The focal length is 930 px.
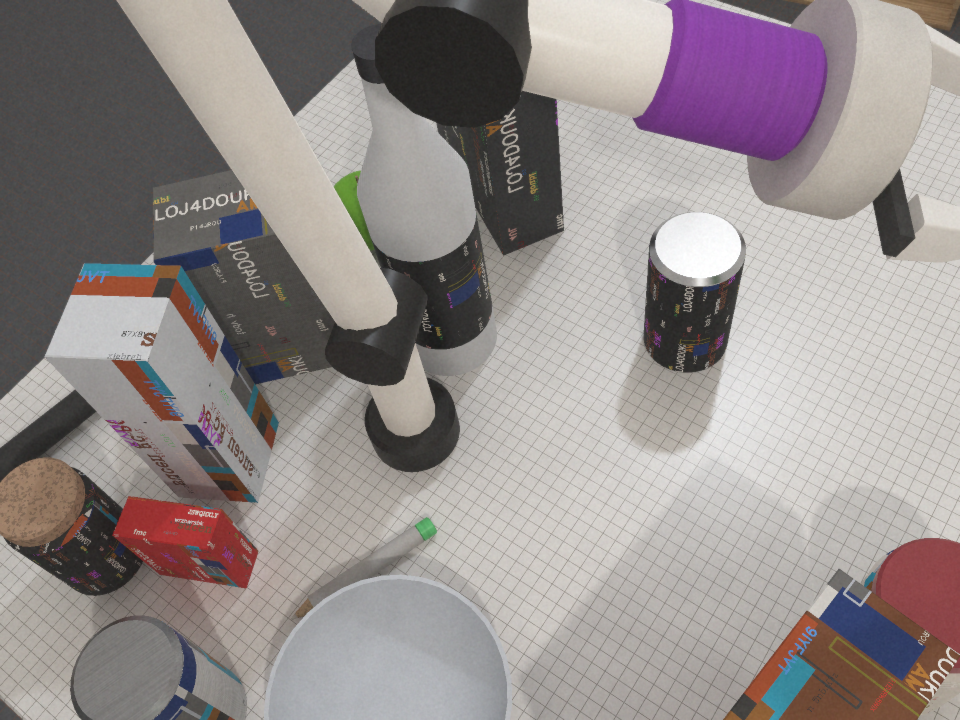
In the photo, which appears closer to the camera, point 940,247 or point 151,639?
point 940,247

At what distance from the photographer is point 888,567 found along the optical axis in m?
0.519

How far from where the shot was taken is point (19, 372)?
1.690 metres

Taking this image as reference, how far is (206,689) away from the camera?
56.2 cm

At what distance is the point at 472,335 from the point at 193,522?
24.5cm

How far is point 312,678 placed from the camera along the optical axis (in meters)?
0.614

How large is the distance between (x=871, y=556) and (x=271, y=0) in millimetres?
1989

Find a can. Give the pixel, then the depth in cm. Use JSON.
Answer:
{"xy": [692, 290], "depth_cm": 63.5}

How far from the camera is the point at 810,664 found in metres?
0.400

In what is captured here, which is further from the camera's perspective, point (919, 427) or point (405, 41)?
point (919, 427)

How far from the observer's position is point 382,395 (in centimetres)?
63.9

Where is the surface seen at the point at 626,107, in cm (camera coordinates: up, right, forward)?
(9.2, 5.4, 33.9)

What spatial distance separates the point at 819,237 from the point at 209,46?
0.556 meters

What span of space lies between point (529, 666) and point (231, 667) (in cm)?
20.8

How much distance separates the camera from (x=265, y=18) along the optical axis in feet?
7.079

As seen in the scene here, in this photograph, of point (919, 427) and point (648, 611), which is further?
point (919, 427)

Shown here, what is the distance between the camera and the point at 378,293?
559 mm

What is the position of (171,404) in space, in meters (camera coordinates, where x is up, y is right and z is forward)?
(-0.028, -0.194, 0.583)
